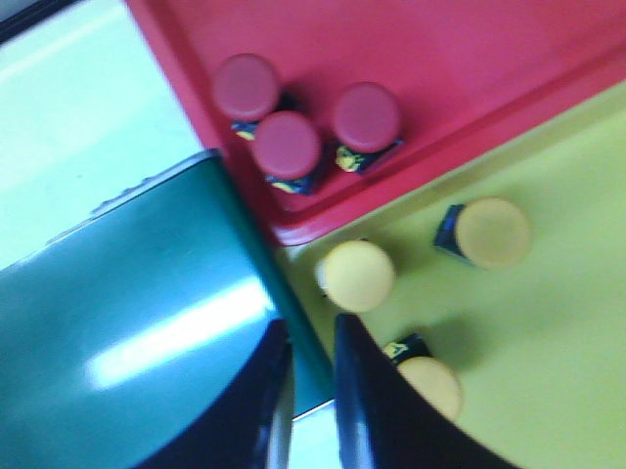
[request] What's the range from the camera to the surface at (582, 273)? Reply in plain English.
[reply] 31.7 centimetres.
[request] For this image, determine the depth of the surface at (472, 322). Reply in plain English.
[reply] Somewhere near 32.1 centimetres.
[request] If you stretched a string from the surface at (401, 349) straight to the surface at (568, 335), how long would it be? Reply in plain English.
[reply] 11.4 centimetres or so.
